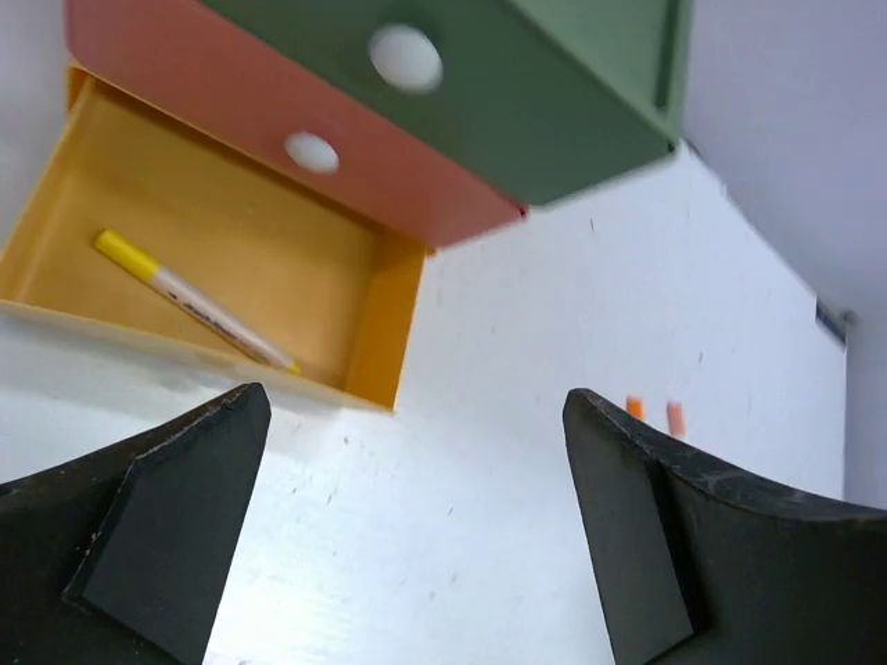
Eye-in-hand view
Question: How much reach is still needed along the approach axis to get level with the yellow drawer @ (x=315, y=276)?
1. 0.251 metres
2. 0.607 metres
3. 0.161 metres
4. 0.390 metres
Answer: 3. 0.161 metres

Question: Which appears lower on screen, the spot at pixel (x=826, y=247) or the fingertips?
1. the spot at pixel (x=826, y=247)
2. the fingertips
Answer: 2. the fingertips

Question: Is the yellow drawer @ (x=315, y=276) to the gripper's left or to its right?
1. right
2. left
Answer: 2. left

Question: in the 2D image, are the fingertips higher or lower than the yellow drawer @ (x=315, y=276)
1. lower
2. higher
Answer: 1. lower

